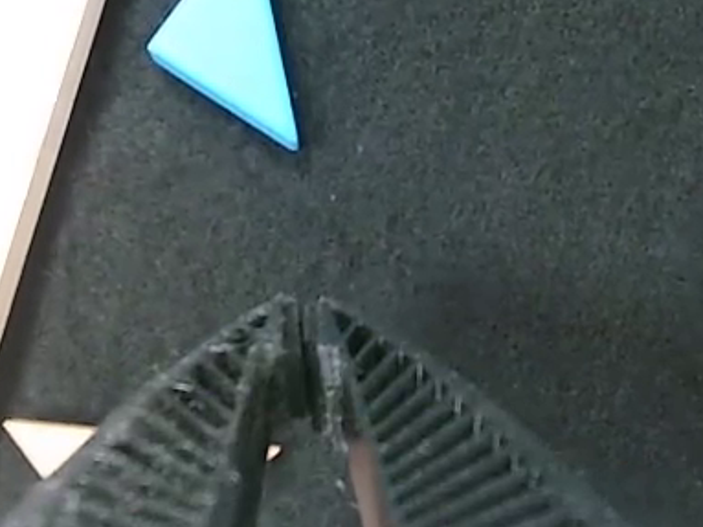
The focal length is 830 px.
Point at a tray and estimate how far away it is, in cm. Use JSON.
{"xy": [13, 98], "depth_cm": 15.6}
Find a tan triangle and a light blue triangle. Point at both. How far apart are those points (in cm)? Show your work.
Tan triangle: pixel (50, 443), depth ≈ 14.8 cm
Light blue triangle: pixel (230, 43), depth ≈ 15.9 cm
Offset across the image ≈ 7.9 cm
Depth offset = 15.9 - 14.8 = 1.1 cm
Distance = √(offset across the image² + depth offset²) = √(7.9² + 1.1²) = 8.0 cm
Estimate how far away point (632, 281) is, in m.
0.17
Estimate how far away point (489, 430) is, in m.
0.10
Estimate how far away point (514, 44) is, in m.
0.17
